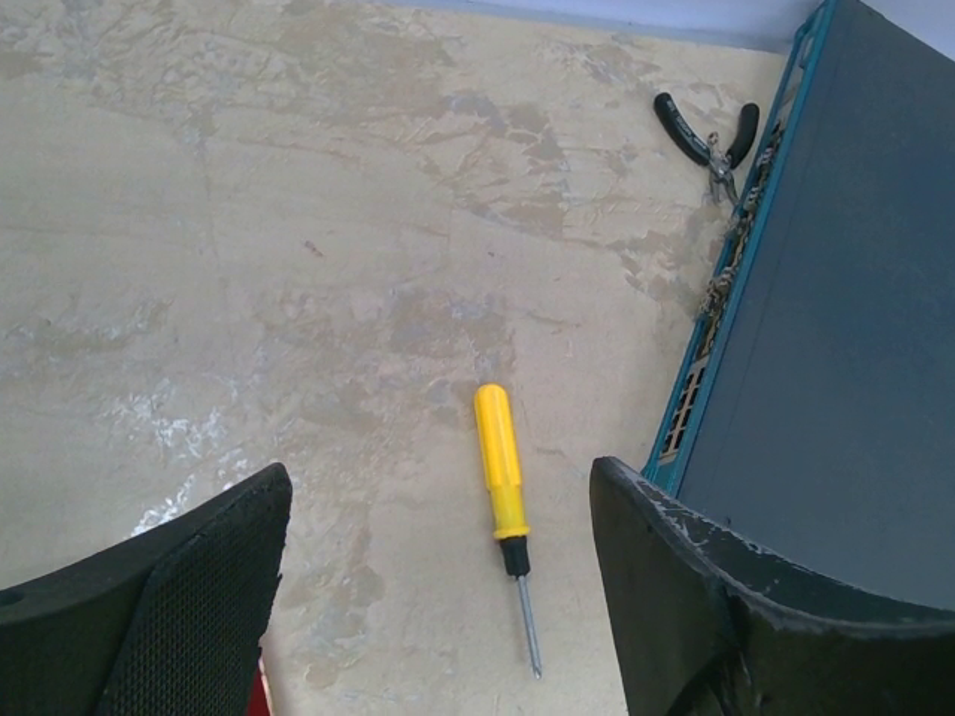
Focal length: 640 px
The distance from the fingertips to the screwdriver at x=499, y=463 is 7.4 inches.
